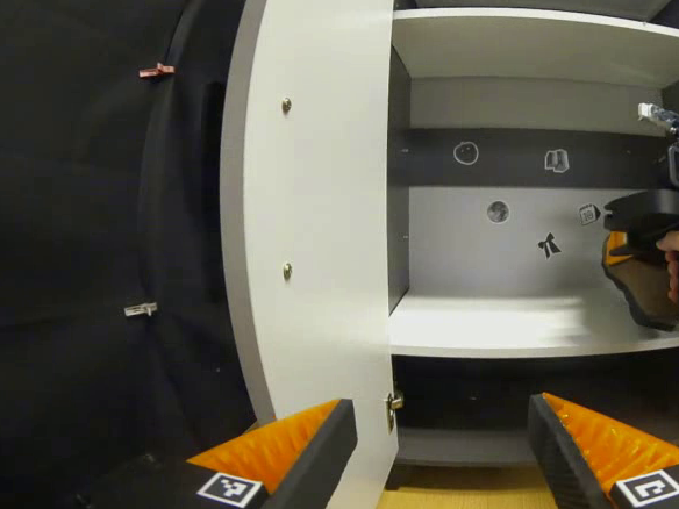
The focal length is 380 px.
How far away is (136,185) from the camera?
0.90m

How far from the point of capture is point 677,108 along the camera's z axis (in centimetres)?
38.3

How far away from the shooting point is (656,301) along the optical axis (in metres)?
0.30

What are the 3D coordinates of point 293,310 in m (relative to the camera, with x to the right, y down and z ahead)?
(-0.026, 0.035, 0.204)

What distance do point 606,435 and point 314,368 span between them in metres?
0.17

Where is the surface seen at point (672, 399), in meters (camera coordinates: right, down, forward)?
(0.519, 0.301, 0.385)

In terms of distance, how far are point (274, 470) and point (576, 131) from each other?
68.6 centimetres

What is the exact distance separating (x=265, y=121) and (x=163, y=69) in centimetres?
96.6

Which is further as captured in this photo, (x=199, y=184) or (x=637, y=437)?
(x=199, y=184)

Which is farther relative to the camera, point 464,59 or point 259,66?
point 464,59

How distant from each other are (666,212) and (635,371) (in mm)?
515

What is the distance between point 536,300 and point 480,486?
14.65 inches

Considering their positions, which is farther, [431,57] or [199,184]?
[199,184]

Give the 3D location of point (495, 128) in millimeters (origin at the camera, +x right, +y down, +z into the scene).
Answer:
(266, -253, 574)

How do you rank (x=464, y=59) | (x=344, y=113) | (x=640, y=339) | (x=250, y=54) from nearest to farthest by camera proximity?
(x=250, y=54) → (x=344, y=113) → (x=640, y=339) → (x=464, y=59)

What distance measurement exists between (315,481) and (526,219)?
61.1 centimetres

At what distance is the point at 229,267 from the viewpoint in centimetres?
16.4

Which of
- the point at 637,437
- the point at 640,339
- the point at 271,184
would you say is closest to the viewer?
the point at 637,437

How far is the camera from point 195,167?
0.97 metres

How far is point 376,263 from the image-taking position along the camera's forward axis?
1.202 feet

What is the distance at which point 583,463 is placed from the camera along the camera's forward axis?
0.244ft

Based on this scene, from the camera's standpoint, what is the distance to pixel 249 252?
16.4 centimetres

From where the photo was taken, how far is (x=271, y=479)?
94 mm
